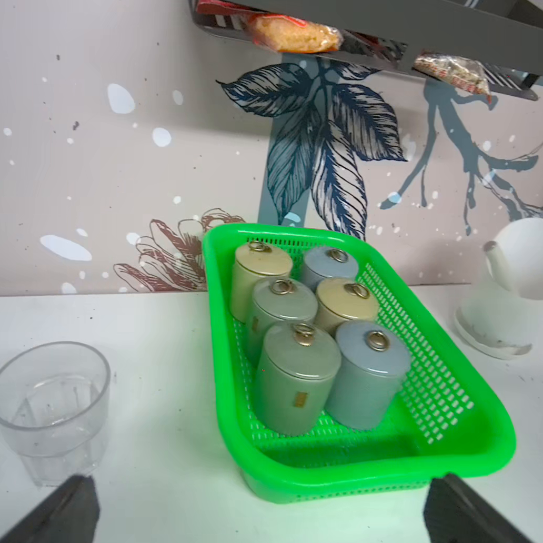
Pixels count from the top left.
(1) With the camera held level facing south, which way from centre lies the bright green perforated plastic basket at (445,429), west or east?
Solution: west
(2) Would the grey canister at (375,354) survive a crop that discards the left half of the image?
Solution: yes
